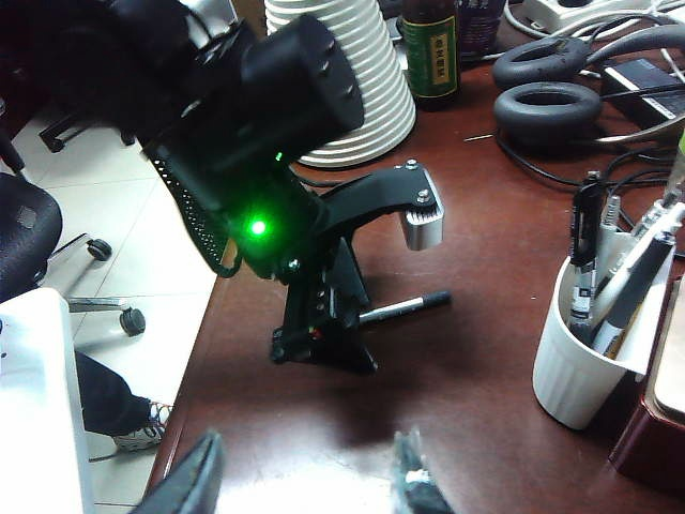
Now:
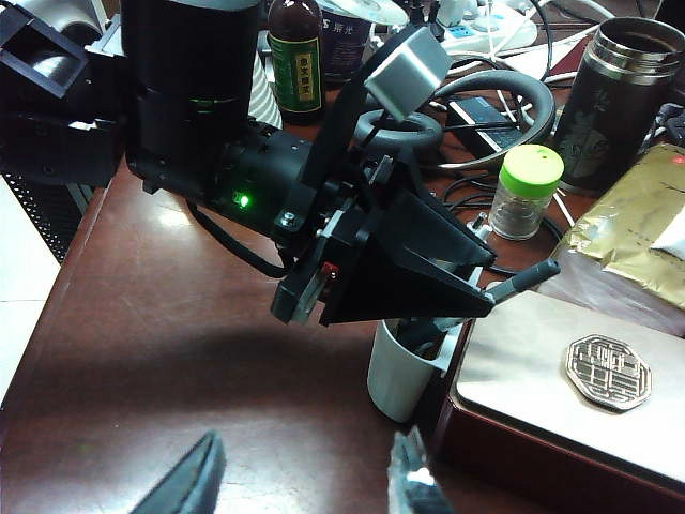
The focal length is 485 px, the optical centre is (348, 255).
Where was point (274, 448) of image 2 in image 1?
[433, 447]
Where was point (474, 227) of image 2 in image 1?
[664, 206]
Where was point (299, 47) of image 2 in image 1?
[434, 29]
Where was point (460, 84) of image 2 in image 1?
[615, 46]
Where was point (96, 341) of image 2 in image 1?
[256, 333]
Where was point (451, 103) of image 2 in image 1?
[606, 69]
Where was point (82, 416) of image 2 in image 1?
[248, 404]
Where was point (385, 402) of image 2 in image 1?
[559, 406]
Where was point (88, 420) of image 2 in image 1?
[253, 408]
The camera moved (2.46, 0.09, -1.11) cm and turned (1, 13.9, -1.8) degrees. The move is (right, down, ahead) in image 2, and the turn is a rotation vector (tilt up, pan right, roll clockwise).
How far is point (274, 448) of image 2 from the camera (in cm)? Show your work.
Same point in image 1: (433, 447)
Lens distortion: small
Without the rotation = (433, 447) rotated by (-1, -13.9, 1.8) degrees = (308, 455)
Shift in x = 308 - 274 = 34 px
Pixels from centre = 308 - 348 = -40 px
Depth = (focal length * move right - pixels from centre * move ahead) / shift = (485 * 2.46 - (-40) * (-1.11)) / 34 = (1193.1 - 44.4) / 34 = 1148.7 / 34 = 33.8 cm
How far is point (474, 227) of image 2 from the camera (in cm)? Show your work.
Same point in image 1: (664, 206)
Lens distortion: small
Without the rotation = (664, 206) rotated by (-1, -13.9, 1.8) degrees = (518, 227)
Shift in x = 518 - 474 = 44 px
Pixels from centre = 518 - 348 = 170 px
Depth = (focal length * move right - pixels from centre * move ahead) / shift = (485 * 2.46 - 170 * (-1.11)) / 44 = (1193.1 - (-188.7)) / 44 = 1381.8 / 44 = 31.4 cm
